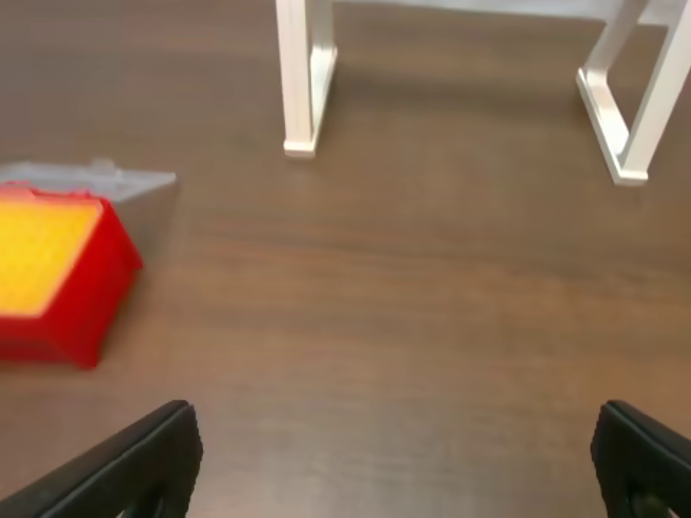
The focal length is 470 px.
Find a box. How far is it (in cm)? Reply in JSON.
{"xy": [25, 281], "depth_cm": 24.5}
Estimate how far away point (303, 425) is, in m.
0.26
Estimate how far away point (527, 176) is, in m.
0.41
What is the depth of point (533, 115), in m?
0.46
